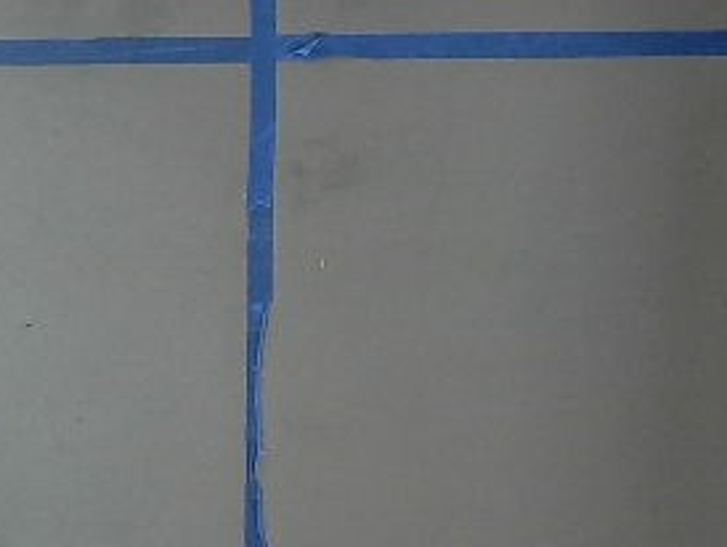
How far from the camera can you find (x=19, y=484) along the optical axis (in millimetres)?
495

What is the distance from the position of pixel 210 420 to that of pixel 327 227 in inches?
3.63

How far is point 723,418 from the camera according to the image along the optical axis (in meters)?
0.538

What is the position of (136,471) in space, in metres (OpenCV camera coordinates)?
(-0.092, 0.081, 0.502)

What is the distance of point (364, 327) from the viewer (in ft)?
1.650

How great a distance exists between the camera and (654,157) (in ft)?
1.656

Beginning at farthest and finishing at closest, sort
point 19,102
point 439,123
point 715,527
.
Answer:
point 715,527
point 439,123
point 19,102

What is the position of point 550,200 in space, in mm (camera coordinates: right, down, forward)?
(73, -29, 502)

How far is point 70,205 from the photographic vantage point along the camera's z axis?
47.0cm

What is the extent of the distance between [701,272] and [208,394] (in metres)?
0.204

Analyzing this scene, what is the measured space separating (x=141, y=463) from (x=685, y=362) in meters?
0.225

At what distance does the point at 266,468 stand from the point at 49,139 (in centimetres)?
16.1

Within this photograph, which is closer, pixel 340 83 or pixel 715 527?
pixel 340 83

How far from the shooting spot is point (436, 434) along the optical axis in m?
0.519

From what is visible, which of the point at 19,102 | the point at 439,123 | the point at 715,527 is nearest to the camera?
the point at 19,102

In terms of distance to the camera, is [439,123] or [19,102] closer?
[19,102]

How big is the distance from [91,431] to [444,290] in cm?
15.3

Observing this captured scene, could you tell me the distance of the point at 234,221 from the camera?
0.483 m

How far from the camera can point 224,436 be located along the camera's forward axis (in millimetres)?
504

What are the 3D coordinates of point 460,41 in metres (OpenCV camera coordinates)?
(0.037, -0.090, 0.480)

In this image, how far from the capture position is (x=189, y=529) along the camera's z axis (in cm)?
51.2

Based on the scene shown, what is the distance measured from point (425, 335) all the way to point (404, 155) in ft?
0.244
